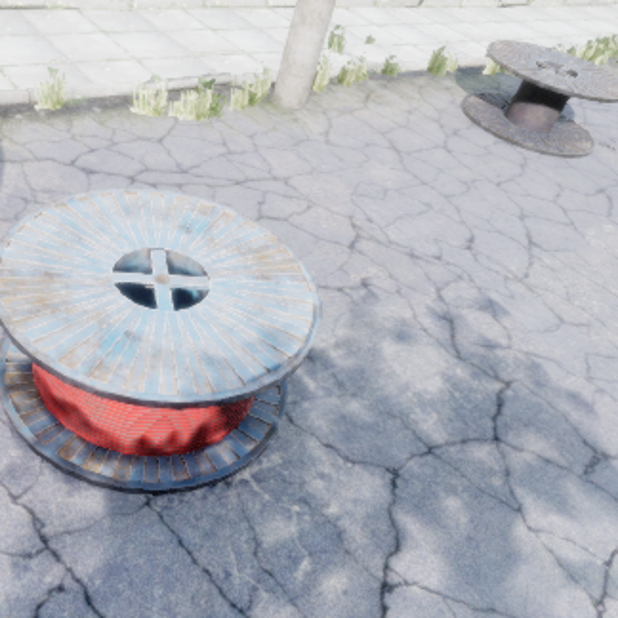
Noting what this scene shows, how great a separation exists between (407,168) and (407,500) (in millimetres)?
5061

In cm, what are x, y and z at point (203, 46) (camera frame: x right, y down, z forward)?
(-172, -409, 966)

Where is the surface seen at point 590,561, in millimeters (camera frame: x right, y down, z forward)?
(1789, 1664, 4267)

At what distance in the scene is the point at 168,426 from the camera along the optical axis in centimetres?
356

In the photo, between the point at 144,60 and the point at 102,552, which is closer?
the point at 102,552

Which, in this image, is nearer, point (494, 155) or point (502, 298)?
point (502, 298)

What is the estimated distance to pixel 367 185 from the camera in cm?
753

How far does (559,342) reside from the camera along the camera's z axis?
20.1ft

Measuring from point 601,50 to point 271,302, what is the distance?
44.3ft

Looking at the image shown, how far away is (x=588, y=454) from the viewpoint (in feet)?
16.6

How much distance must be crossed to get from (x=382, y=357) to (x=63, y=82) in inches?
193

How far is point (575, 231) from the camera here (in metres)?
8.03

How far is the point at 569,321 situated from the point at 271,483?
383cm

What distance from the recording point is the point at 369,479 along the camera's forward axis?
166 inches

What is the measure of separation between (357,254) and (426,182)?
219 cm

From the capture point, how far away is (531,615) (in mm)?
3817

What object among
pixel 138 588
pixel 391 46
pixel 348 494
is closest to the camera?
pixel 138 588

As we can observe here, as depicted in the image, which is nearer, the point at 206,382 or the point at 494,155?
the point at 206,382

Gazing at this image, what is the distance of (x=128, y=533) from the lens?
3361mm

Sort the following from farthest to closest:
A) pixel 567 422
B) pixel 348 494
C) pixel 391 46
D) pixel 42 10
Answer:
pixel 391 46
pixel 42 10
pixel 567 422
pixel 348 494

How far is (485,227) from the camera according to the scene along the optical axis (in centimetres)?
750

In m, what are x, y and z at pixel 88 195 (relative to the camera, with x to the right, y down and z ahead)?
(-1.60, -0.82, 4.24)

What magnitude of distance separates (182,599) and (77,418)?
4.08 feet
